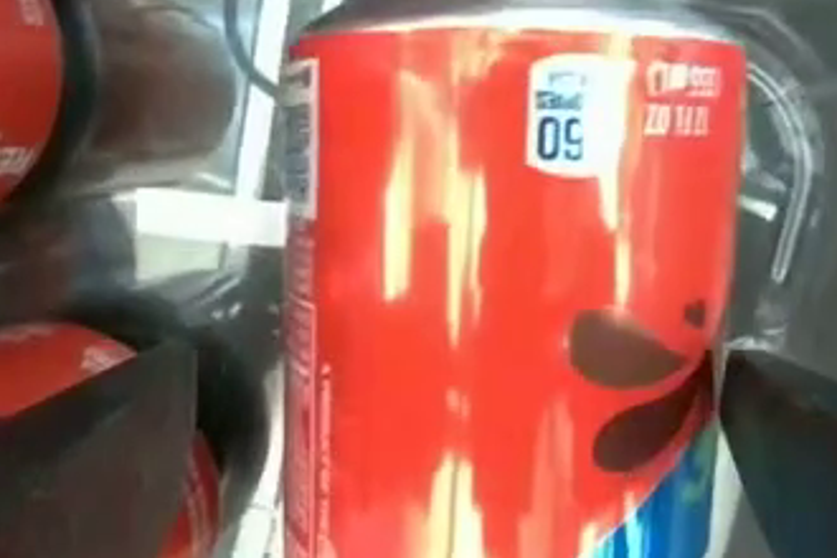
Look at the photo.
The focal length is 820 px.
Operator: offset fingertips→the red can at (508, 292), gripper frame, all three axes
Tell me briefly.
Robot: 0 centimeters right, 2 centimeters up and 2 centimeters back in the gripper frame.
